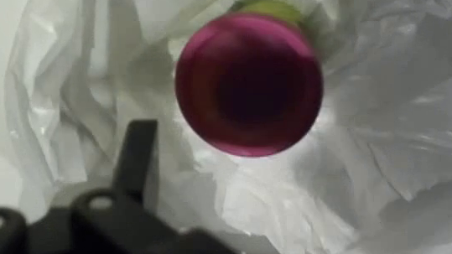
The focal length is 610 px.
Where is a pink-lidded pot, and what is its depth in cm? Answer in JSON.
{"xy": [247, 84], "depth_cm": 20.8}
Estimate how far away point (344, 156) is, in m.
0.272
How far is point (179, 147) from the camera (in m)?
0.276
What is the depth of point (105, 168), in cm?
20.2
